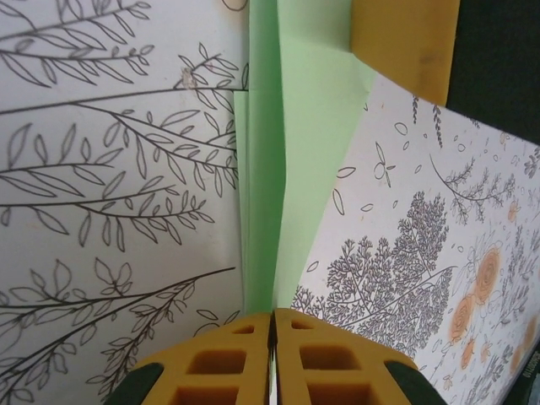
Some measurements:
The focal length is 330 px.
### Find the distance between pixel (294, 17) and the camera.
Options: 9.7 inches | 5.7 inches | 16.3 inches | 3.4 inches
3.4 inches

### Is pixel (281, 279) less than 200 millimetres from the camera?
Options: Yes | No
Yes

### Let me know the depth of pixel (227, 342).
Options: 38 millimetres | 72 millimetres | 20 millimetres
72 millimetres

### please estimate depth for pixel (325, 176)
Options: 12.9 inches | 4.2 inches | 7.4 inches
4.2 inches

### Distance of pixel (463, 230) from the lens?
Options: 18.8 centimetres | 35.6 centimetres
18.8 centimetres

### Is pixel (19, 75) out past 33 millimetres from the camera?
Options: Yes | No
Yes

